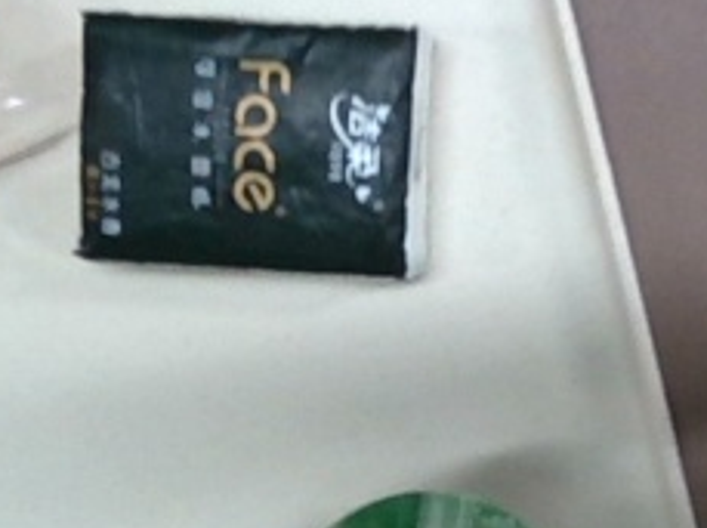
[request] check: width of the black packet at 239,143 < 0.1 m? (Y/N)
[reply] Y
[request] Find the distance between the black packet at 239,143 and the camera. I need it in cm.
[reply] Roughly 24.8 cm from the viewpoint.
